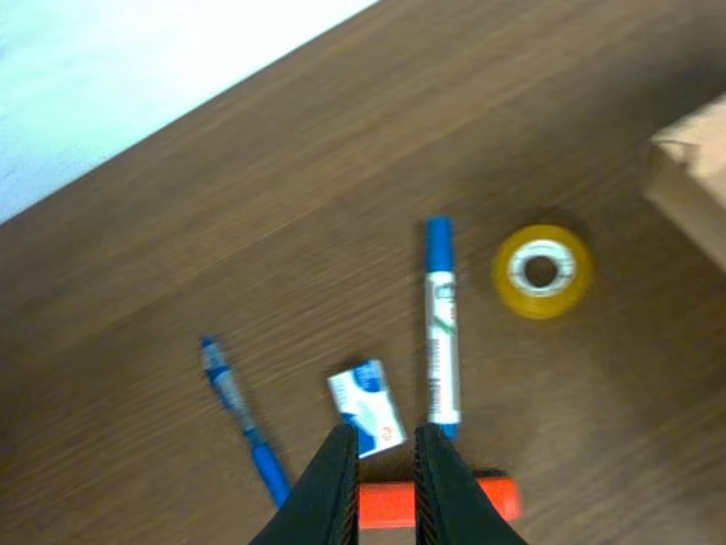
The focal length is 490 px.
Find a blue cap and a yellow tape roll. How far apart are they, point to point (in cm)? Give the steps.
Blue cap: pixel (440, 224), depth ≈ 32.6 cm
Yellow tape roll: pixel (545, 244), depth ≈ 30.0 cm
Offset across the image ≈ 6.3 cm
Depth offset = 32.6 - 30.0 = 2.6 cm
Straight-line distance = sqrt(offset across the image^2 + depth offset^2) = sqrt(6.3^2 + 2.6^2) = 6.8 cm
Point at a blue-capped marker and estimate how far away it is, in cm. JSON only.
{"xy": [215, 365], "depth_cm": 34.2}
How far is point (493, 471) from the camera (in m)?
0.289
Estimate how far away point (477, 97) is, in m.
0.363
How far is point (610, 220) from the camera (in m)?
0.314
